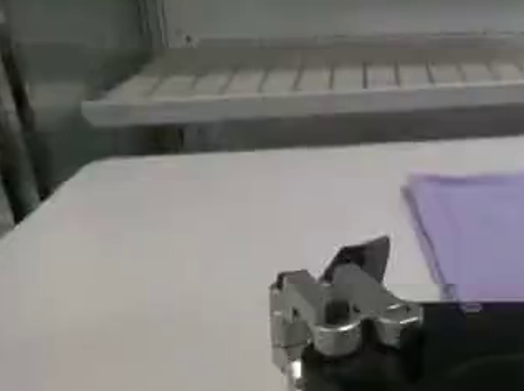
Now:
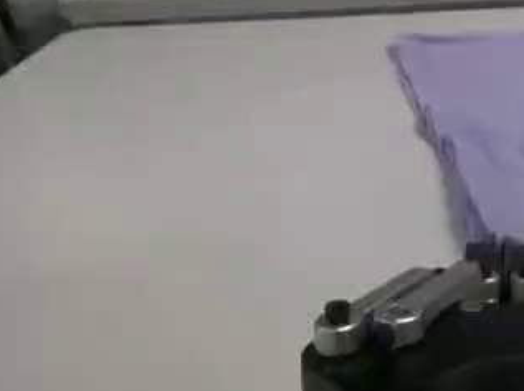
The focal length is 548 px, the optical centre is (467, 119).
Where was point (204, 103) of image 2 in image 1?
[226, 268]
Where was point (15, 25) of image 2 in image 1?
[35, 129]
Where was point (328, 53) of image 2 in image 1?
[361, 195]
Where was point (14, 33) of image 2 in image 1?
[32, 137]
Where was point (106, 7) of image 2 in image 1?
[128, 109]
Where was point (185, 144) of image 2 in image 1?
[204, 335]
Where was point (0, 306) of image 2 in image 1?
out of view
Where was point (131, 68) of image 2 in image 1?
[148, 215]
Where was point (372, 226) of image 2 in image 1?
out of view
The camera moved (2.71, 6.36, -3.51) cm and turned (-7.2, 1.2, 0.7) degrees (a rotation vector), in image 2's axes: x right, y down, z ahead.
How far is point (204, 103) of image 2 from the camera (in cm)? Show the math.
In image 1: (226, 268)
Lens distortion: small
With the camera's turn undone = (226, 268) rotated by (7.2, -1.2, -0.7) degrees = (220, 200)
Parallax in y = 200 − 103 = 97 px
Pixels from centre = 200 − 119 = 81 px
Depth = (focal length × move down − pixels from centre × move ahead) / parallax = (548 × 6.36 − 81 × (-3.51)) / 97 = (3485.28 − (-284.31)) / 97 = 3769.59 / 97 = 38.9 cm
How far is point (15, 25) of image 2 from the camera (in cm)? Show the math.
In image 1: (35, 129)
Lens distortion: too large to triangulate
Estimated depth ≈ 74.8 cm
